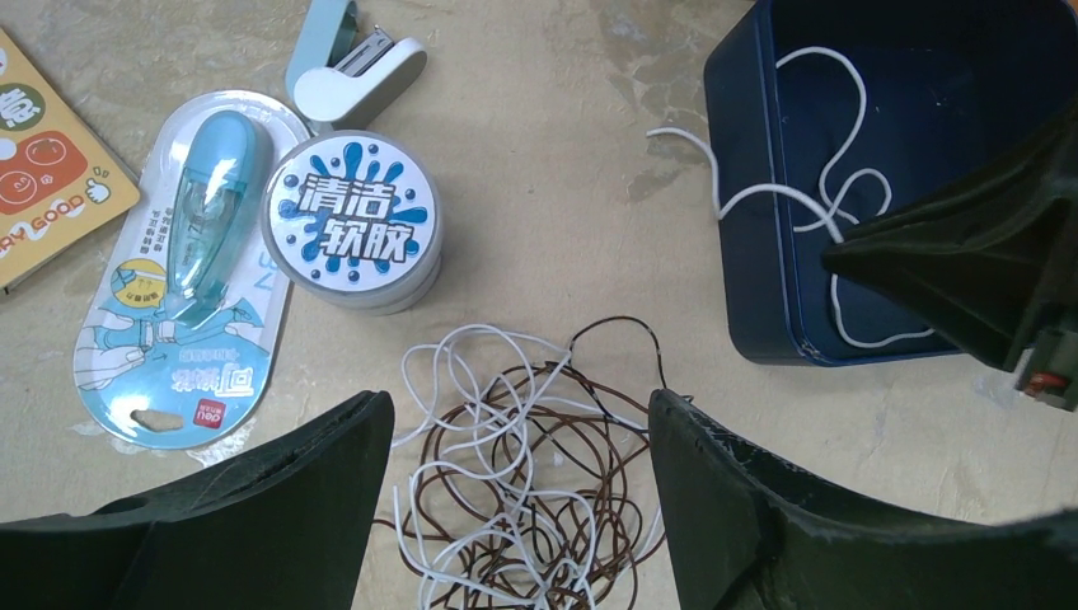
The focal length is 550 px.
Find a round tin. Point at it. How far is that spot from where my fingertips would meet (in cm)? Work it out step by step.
Where the fingertips would meet: pixel (518, 402), depth ≈ 14.8 cm
Round tin: pixel (350, 202), depth ≈ 19.9 cm
Forward = object depth - fingertip depth = 19.9 - 14.8 = 5.1 cm
Right of the fingertips ≈ -6.4 cm
Down from the fingertips ≈ -6.4 cm
Total distance = sqrt(forward^2 + right^2 + down^2) = sqrt(5.1^2 + (-6.4)^2 + (-6.4)^2) = 10.4 cm
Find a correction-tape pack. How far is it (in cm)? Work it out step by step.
Location: (177, 337)
Edge pixels: (140, 444), (272, 100)
Apparent size = sqrt((272 - 140)^2 + (444 - 100)^2) = 368 px
Actual size ≈ 16.9 cm
Depth = focal length * actual size / apparent size = 550 * 16.9 / 368 = 25.3 cm
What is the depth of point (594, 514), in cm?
27.3
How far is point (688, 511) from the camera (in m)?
0.109
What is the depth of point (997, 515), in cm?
31.8
